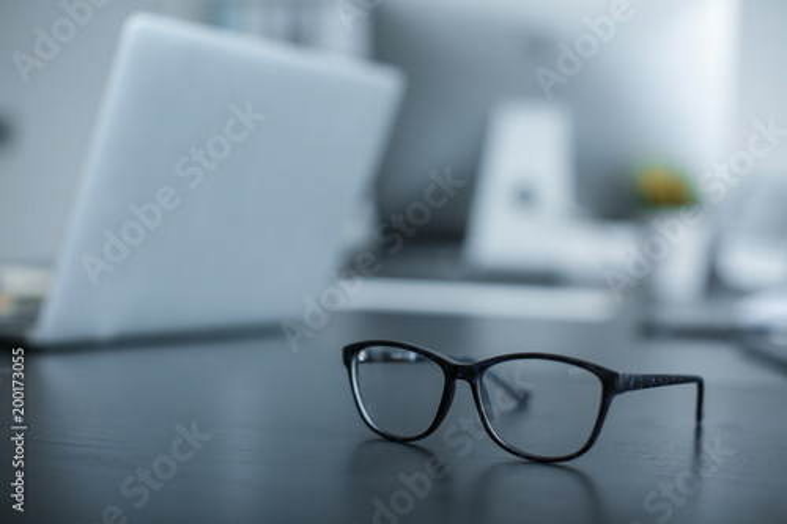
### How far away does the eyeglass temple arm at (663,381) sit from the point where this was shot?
671mm.

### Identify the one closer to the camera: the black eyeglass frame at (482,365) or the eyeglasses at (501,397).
The black eyeglass frame.

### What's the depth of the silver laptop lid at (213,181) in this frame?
1010mm.

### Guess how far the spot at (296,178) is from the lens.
1094mm.

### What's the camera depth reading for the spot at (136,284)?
984mm.

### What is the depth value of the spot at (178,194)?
980mm.

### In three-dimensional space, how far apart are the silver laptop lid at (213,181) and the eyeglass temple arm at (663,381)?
446mm.

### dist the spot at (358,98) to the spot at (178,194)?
201mm.

